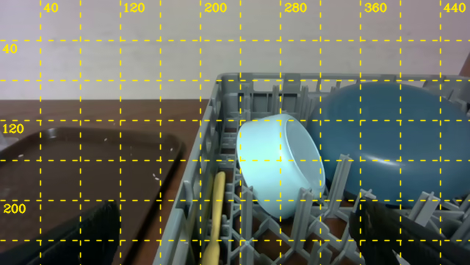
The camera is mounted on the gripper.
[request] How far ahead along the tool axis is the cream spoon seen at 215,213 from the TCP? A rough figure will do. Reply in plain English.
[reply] Something like 134 millimetres.
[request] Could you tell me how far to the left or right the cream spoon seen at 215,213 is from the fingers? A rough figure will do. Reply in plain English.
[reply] Close to 20 millimetres left.
